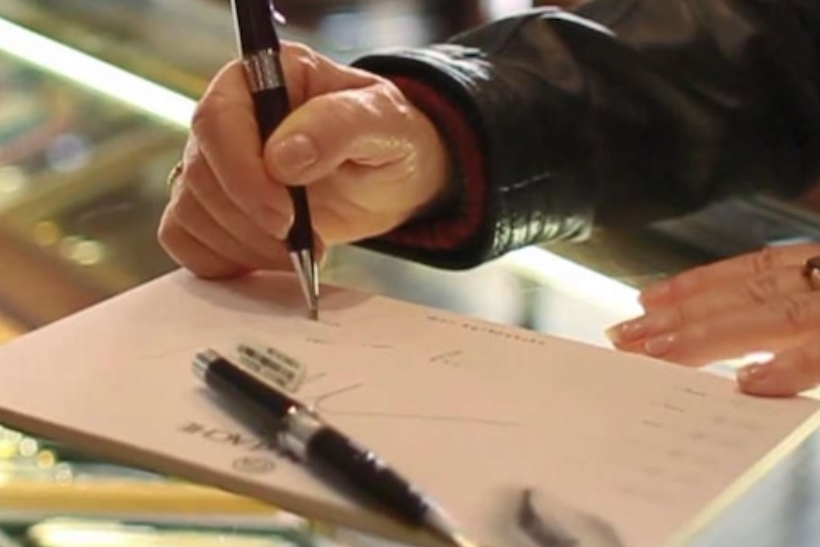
From the lens, the leather sleeve cuff at (x=462, y=171) is about 1019 mm away.
Checking the spot at (x=323, y=307) against the spot at (x=761, y=155), the one with less depth is the spot at (x=323, y=307).
In the real scene, the leather sleeve cuff at (x=462, y=171) and the black ballpoint pen at (x=263, y=57) are separated by 90 mm, point to point.
In camera coordinates, the white notepad has a depth of 878 mm.
From the viewpoint of this photo, the spot at (x=314, y=164) is 954 mm away.
The estimated depth of the black ballpoint pen at (x=263, y=57) from the camera is 971 mm.
